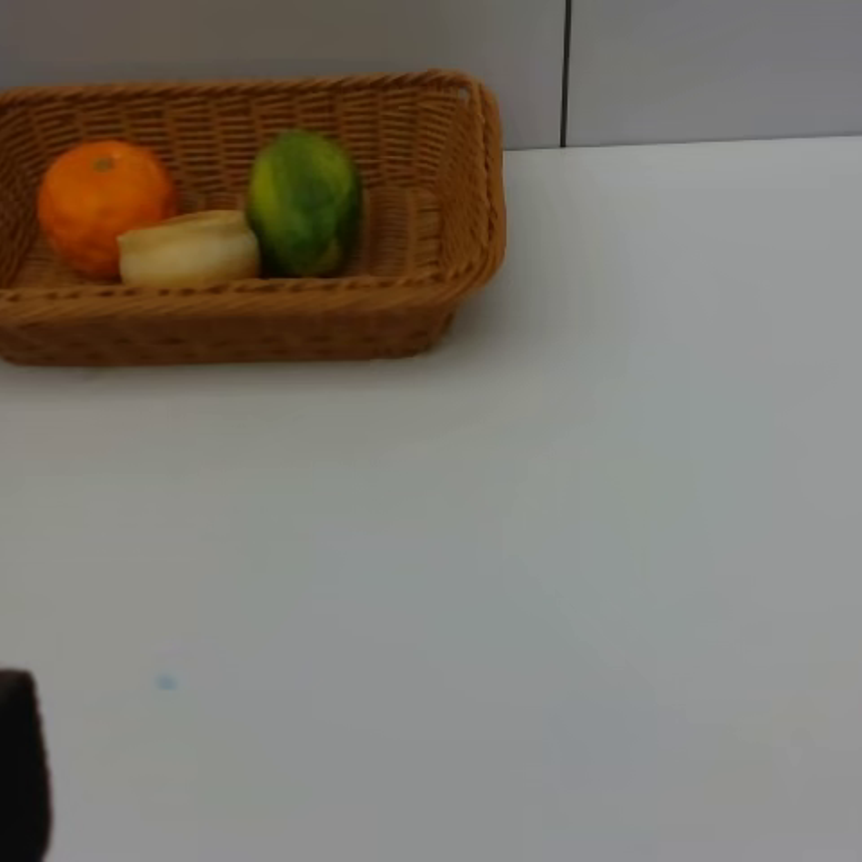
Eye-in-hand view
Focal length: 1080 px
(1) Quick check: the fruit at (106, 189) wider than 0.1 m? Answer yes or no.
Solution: No
